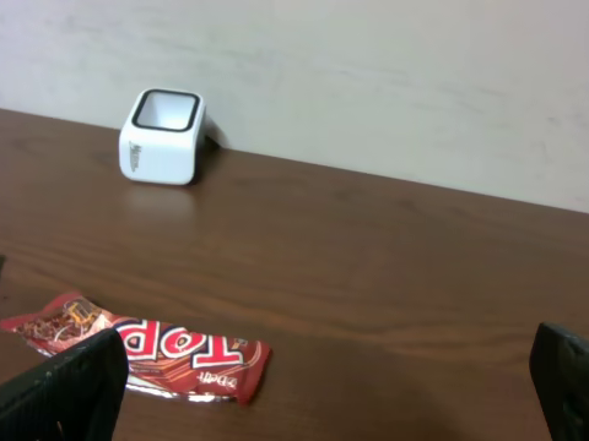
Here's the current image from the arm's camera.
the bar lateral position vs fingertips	5 inches left
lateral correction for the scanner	left
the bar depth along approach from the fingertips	5 inches
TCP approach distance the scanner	15 inches
